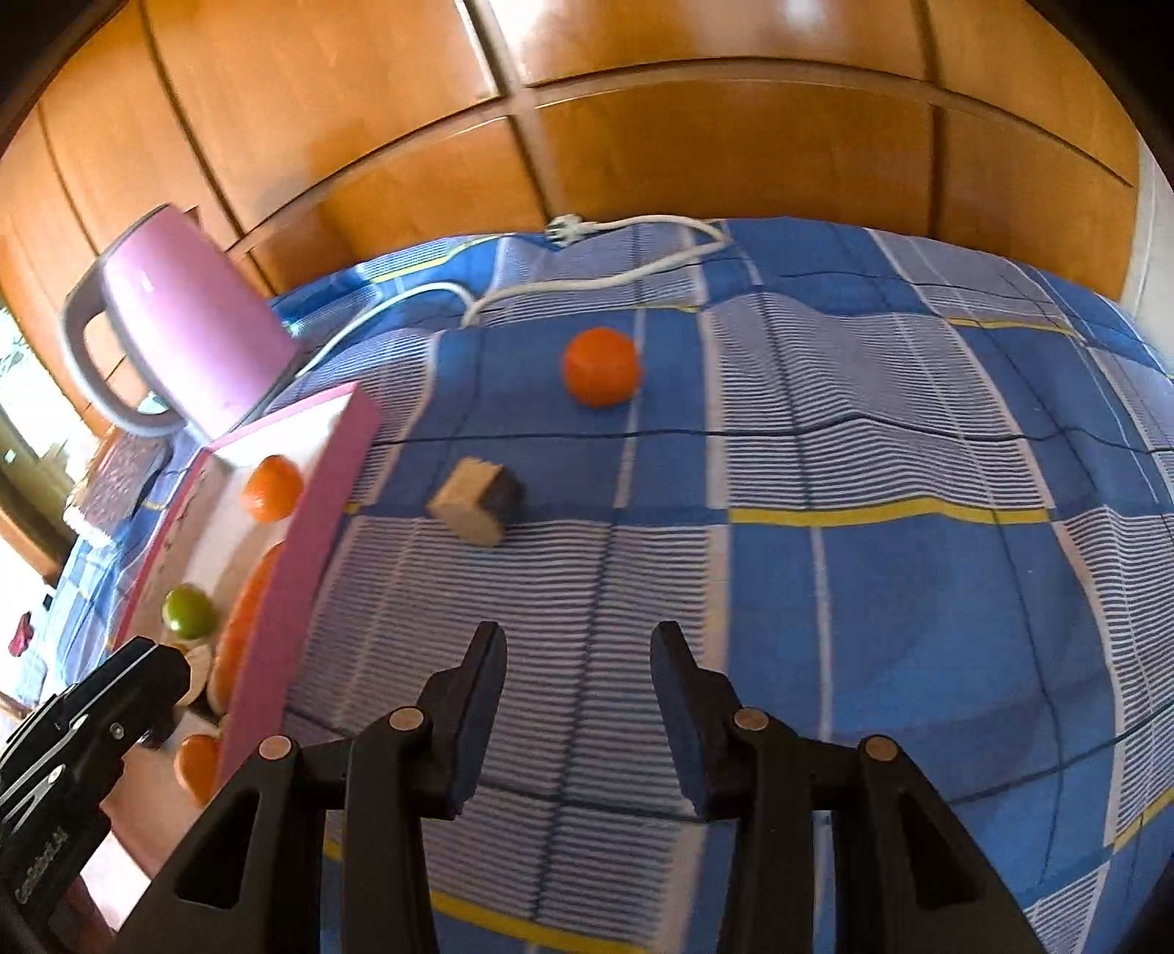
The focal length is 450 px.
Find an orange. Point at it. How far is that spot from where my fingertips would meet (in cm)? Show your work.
Where the fingertips would meet: pixel (580, 636), depth ≈ 12.9 cm
Orange: pixel (601, 362), depth ≈ 20.1 cm
Forward = object depth - fingertip depth = 20.1 - 12.9 = 7.2 cm
Right of the fingertips ≈ 1.0 cm
Down from the fingertips ≈ -10.6 cm
Straight-line distance = √(forward² + right² + down²) = √(7.2² + 1.0² + (-10.6)²) = 12.9 cm
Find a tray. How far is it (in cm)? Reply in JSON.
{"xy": [210, 544], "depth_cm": 24.2}
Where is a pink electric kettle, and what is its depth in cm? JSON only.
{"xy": [205, 343], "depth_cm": 26.8}
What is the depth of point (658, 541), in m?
0.17
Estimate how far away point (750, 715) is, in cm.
7.8
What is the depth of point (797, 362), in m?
0.20
